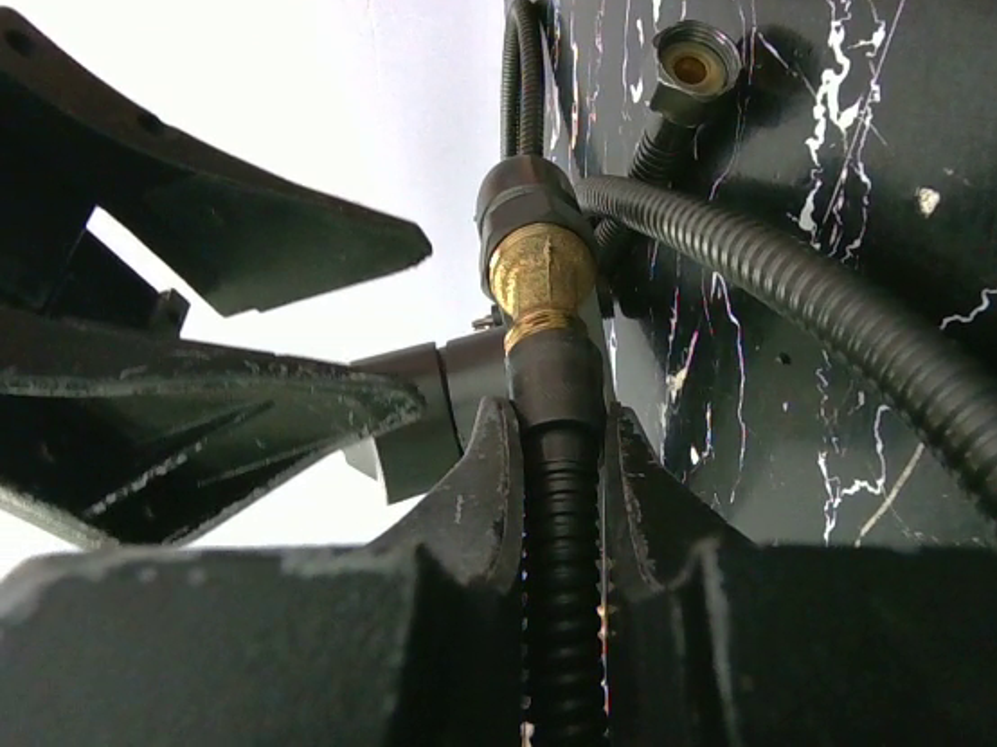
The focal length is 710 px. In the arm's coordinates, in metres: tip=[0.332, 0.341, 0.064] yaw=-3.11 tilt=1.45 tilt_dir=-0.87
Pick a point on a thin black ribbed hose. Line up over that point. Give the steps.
Thin black ribbed hose: pixel (560, 567)
Going straight down, the gripper lands at: (792, 407)
Gap right in the image ≈ 0.038 m (measured in the arm's xy plane; from this camera angle, the point appears left of the landing spot)
Gap up in the image ≈ -0.019 m
Image right, in the arm's axes = (cos(yaw), sin(yaw)) = (cos(-3.11), sin(-3.11)) = (-1.000, -0.032)
Image up, in the arm's axes = (-sin(yaw), cos(yaw)) = (0.032, -1.000)
Move = gap right * image right + gap up * image up = 0.038 * (-1.000, -0.032) + (-0.019) * (0.032, -1.000) = (-0.039, 0.018) m
New position = tip + move = (0.332, 0.341) + (-0.039, 0.018) = (0.293, 0.359) m
Distance to move = sqrt((-0.039)^2 + 0.018^2) = 0.043 m
Already lined up (within 0.02 m)? 0.043 >= 0.02, so no
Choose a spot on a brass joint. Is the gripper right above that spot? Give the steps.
Brass joint: pixel (540, 270)
Going straight down, the gripper lands at: (792, 407)
Gap right in the image ≈ -0.015 m
Gap up in the image ≈ 0.031 m
Image right, in the arm's axes = (cos(yaw), sin(yaw)) = (cos(-3.11), sin(-3.11)) = (-1.000, -0.032)
Image up, in the arm's axes = (-sin(yaw), cos(yaw)) = (0.032, -1.000)
Move = gap right * image right + gap up * image up = -0.015 * (-1.000, -0.032) + 0.031 * (0.032, -1.000) = (0.016, -0.031) m
New position = tip + move = (0.332, 0.341) + (0.016, -0.031) = (0.348, 0.310) m
Distance to move = sqrt(0.016^2 + (-0.031)^2) = 0.035 m
Lined up (within 0.02 m)? 0.035 >= 0.02, so no
